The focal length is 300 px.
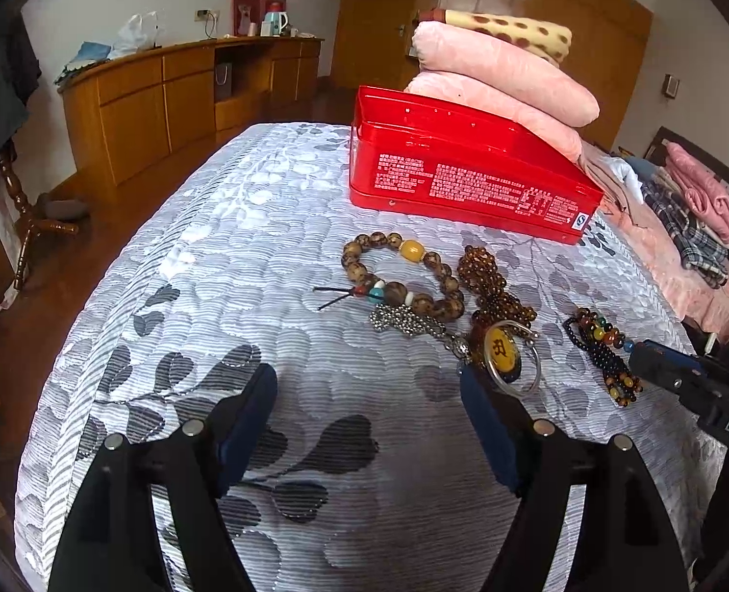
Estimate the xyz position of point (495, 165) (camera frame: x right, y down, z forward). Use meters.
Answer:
(0.101, -0.101, 0.202)

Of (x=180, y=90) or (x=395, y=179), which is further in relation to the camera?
(x=180, y=90)

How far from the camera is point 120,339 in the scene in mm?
122

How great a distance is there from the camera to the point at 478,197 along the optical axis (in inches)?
8.85

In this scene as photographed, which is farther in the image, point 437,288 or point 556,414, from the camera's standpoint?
point 437,288

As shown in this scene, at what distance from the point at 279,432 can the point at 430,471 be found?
0.07 meters

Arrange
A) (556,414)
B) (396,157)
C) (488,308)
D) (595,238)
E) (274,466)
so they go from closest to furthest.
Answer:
(274,466), (556,414), (488,308), (396,157), (595,238)

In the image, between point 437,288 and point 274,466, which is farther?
point 437,288

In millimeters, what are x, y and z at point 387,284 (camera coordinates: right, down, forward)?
(12, -6, 154)

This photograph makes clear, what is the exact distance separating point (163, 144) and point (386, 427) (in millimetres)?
1681

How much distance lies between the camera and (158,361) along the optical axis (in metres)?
0.12

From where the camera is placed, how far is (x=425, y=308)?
14.9 cm

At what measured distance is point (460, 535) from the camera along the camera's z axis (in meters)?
0.09

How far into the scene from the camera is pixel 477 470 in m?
0.11

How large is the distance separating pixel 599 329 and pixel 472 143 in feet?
1.14

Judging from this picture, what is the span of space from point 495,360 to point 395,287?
0.06m

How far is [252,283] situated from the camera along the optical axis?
16.6 centimetres

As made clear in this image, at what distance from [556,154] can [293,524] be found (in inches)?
16.66

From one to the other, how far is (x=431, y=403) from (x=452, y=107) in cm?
40.2

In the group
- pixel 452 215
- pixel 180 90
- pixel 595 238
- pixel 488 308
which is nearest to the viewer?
pixel 488 308

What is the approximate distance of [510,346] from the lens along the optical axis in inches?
5.98

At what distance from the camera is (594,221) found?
1.077 feet

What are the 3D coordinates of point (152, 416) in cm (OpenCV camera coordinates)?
(-9.4, 5.4, 10.2)
